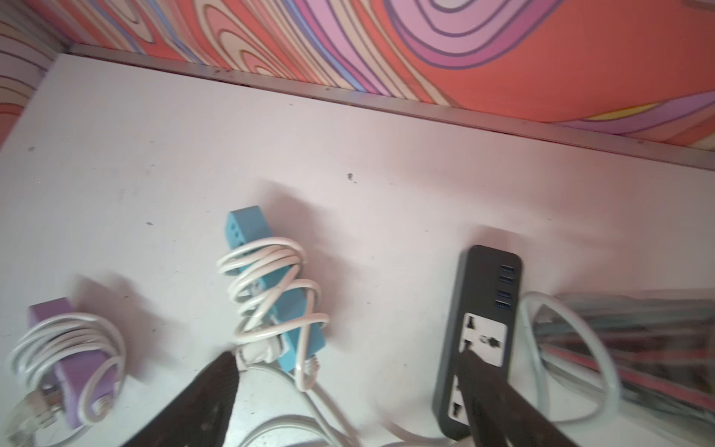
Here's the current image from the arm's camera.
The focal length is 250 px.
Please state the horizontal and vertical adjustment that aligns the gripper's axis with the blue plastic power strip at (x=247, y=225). Move 0.104 metres left and 0.031 metres down.
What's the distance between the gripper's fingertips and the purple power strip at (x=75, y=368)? My estimate: 0.319 metres.
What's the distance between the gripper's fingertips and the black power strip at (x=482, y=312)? My estimate: 0.191 metres.
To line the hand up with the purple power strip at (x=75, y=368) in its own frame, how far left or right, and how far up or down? The gripper should go 0.269 metres left and 0.143 metres down.
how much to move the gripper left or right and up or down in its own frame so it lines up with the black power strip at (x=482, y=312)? The sideways and vertical offset from the gripper's axis to the black power strip at (x=482, y=312) is 0.127 metres right and 0.087 metres down.
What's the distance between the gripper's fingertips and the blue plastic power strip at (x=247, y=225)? My estimate: 0.200 metres.
